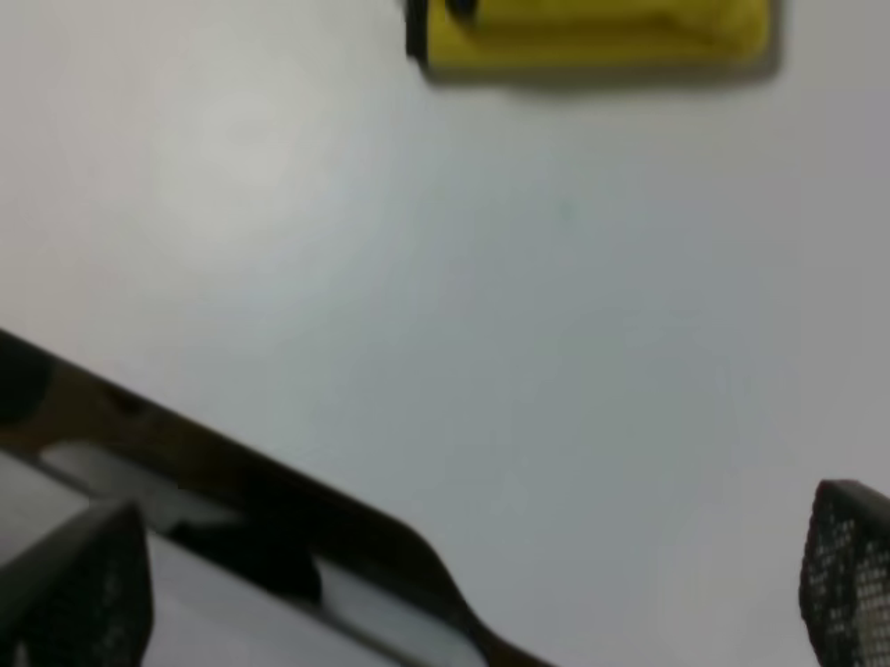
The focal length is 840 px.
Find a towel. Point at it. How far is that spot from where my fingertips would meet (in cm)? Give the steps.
Where the fingertips would meet: at (465, 544), depth ≈ 12.0 cm
Towel: at (598, 31), depth ≈ 37.9 cm
Ahead = object depth − fingertip depth = 37.9 − 12.0 = 25.9 cm
Right of the fingertips ≈ 6.4 cm
Down from the fingertips ≈ -16.4 cm
Total distance = √(ahead² + right² + down²) = √(25.9² + 6.4² + (-16.4)²) = 31.3 cm
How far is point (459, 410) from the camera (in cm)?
37.7
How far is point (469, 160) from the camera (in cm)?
39.3
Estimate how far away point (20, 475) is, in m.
0.399
